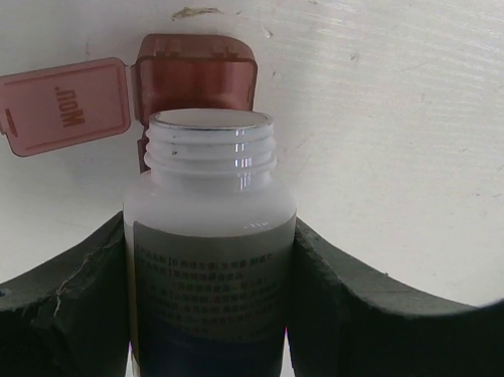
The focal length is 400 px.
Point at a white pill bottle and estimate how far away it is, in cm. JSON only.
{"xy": [210, 217], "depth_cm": 9.6}
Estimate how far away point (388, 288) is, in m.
0.08
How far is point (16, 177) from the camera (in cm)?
17.7
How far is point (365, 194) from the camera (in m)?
0.19
